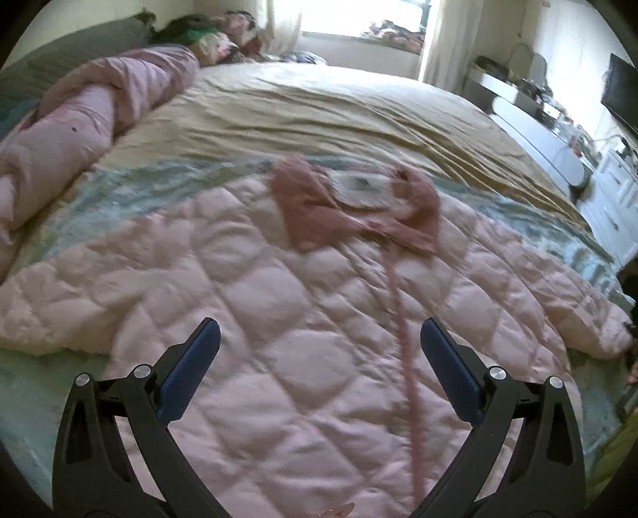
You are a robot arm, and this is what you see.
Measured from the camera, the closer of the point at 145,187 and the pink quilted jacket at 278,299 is the pink quilted jacket at 278,299.
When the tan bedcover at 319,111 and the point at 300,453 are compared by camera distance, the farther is the tan bedcover at 319,111.
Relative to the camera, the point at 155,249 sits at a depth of 23.8 cm.
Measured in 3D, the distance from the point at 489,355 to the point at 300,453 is 20.4 cm.
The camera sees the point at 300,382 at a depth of 17.6 cm.
